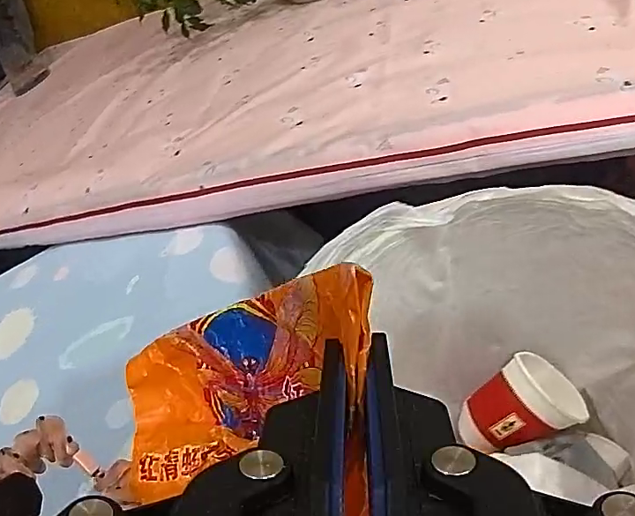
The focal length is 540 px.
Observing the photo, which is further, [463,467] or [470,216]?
[470,216]

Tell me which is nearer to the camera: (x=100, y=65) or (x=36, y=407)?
(x=36, y=407)

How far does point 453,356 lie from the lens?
404 mm

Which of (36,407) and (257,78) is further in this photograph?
(257,78)

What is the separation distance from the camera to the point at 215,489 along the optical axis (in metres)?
0.075

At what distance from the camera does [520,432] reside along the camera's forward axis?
38.4 cm

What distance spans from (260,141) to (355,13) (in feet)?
0.870

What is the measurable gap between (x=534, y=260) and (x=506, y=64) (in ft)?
0.548

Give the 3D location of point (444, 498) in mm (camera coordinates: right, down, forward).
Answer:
(18, 36, 75)

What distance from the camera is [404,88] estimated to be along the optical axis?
0.424 metres

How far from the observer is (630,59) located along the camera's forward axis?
33.7 cm

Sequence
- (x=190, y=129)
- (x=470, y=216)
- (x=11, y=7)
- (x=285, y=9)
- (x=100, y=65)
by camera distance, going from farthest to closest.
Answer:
(x=11, y=7), (x=100, y=65), (x=285, y=9), (x=190, y=129), (x=470, y=216)

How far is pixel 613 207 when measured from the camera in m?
0.278

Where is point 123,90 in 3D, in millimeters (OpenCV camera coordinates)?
(-276, -230, 710)

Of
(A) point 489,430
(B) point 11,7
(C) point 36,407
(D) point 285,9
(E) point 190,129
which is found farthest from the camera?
(B) point 11,7

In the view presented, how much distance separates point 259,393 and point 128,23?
3.783ft

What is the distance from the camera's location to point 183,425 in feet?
0.629

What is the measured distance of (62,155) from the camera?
2.027 ft

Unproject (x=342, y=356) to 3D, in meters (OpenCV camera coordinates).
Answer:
(0.005, 0.021, 0.113)

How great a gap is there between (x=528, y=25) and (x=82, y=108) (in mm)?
617

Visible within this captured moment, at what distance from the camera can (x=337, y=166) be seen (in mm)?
389

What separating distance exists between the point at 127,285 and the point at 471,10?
16.69 inches

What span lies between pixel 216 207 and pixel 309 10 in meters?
0.389
